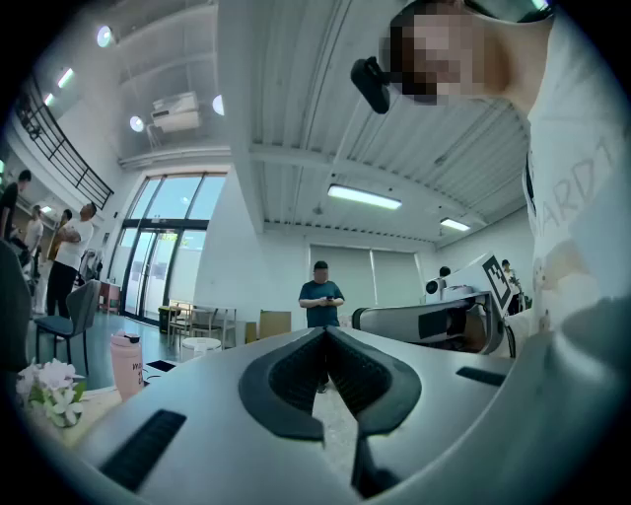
[request] Based on this photo, what's the distance between the surface at (405, 213) and the surface at (277, 204)? A rough figure will do.
[reply] 2.8 metres
[request] What's the z-distance of the surface at (325, 196) from the camera? A rough figure will do.
[reply] 2.6 metres
[request] Which is the closer of the two, the surface at (221, 168) or the surface at (345, 195)?
[reply] the surface at (345, 195)
[request] distance from the surface at (221, 168) to the surface at (325, 196)? A rough figure will do.
[reply] 3.7 metres
[request] What depth would a depth sensor at the camera report for the surface at (405, 213)? A rough figure will do.
[reply] 3.1 metres
[request] Can you tell how far the surface at (446, 246) is from the camera? A rough figure will do.
[reply] 4.2 metres
